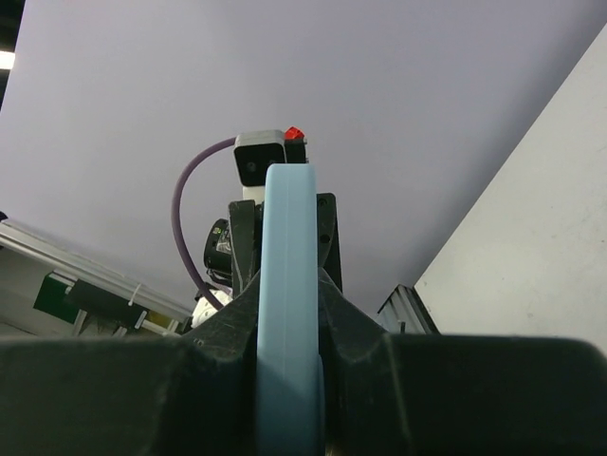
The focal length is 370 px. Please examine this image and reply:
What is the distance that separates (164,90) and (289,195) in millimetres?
712

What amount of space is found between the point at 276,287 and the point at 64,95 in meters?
0.82

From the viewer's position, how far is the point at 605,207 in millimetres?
480

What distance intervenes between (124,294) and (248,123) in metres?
0.47

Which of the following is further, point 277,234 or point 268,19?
point 268,19

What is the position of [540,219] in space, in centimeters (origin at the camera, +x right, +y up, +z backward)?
(37.0, 1.1, -57.4)

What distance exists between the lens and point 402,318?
2.598 feet

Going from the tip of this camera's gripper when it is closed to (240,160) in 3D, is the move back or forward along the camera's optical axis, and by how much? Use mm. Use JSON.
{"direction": "forward", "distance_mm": 165}

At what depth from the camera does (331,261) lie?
29.2 centimetres

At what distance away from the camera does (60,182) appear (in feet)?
2.54

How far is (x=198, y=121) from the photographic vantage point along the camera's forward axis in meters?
0.73

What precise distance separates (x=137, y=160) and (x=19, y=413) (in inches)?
31.87

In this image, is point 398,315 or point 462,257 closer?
point 462,257

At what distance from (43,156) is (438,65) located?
2.651 ft

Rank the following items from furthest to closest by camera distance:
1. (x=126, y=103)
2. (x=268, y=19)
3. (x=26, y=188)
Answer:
(x=26, y=188), (x=126, y=103), (x=268, y=19)

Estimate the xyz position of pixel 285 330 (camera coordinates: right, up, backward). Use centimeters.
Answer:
(-0.4, -2.2, -8.0)

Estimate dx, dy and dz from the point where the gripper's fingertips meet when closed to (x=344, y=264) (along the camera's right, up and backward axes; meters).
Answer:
(0.102, -0.067, -0.705)

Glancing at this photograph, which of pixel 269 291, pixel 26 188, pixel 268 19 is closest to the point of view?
pixel 269 291

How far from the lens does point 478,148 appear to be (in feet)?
2.50

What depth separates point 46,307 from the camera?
3075 millimetres

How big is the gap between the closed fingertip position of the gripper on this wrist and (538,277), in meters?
0.51

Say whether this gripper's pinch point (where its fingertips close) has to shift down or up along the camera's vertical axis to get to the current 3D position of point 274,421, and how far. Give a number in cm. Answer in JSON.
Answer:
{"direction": "down", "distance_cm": 1.8}

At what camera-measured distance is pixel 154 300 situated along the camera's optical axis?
2.782 feet

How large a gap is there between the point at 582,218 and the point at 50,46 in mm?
927

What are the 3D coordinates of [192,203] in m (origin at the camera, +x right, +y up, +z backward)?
(-0.233, 0.049, -0.793)

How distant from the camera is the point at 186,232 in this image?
81.6 cm

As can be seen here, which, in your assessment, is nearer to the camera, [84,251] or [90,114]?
[90,114]
